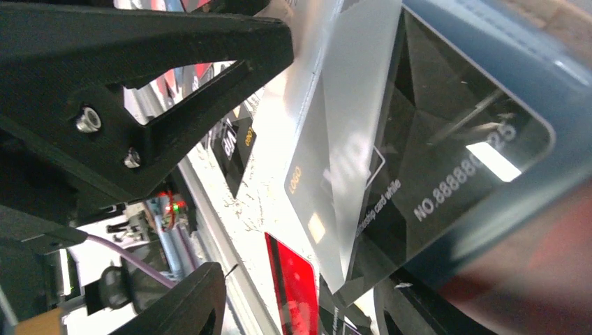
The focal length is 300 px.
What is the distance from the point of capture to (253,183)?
7.42 inches

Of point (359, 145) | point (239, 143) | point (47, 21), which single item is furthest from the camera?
point (239, 143)

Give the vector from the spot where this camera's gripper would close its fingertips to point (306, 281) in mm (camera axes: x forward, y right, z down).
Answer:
(64, 3, 25)

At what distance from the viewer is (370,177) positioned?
0.278 feet

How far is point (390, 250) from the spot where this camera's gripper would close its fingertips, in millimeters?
29

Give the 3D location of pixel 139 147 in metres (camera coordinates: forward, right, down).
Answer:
(0.102, -0.054, -0.008)

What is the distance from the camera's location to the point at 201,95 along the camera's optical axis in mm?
100

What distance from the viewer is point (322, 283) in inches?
5.68

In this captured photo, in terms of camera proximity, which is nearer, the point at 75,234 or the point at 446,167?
the point at 446,167

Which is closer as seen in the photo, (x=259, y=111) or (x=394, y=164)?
(x=394, y=164)

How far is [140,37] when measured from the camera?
0.07m

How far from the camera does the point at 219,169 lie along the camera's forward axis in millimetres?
241

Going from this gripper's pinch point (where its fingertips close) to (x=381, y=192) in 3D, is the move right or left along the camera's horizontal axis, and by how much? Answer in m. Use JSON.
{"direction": "right", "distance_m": 0.021}

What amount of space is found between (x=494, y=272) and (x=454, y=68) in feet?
0.16

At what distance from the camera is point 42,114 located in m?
0.07

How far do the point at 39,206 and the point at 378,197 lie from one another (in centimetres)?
9.7

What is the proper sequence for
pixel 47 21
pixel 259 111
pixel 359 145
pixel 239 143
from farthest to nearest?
pixel 239 143 > pixel 259 111 > pixel 359 145 > pixel 47 21

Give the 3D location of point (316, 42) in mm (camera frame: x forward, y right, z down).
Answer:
(97, 6, -41)

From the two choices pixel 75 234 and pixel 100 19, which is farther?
pixel 75 234

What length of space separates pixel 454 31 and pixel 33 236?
126 millimetres

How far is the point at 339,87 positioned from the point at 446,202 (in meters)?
0.04

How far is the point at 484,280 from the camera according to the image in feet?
0.24

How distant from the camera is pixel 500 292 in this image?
0.233ft

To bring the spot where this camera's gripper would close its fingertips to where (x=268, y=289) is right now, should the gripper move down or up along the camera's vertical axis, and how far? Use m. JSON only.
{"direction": "down", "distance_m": 0.053}

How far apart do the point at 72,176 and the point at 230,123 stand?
11.2cm

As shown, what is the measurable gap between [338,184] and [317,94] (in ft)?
0.10

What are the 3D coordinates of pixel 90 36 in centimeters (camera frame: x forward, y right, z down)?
(6.5, -4.5, -2.9)
